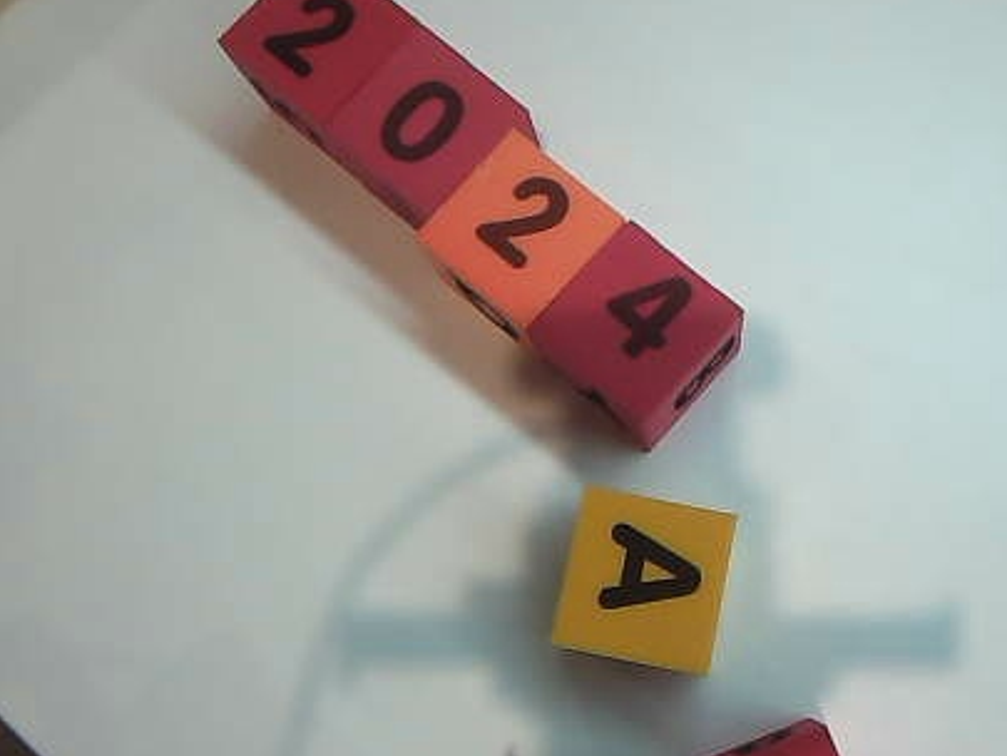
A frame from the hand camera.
Width-wise, the orange block at <518, 227> comes in at 50 millimetres.
The true width of the yellow block at <650, 558> is 48 millimetres.
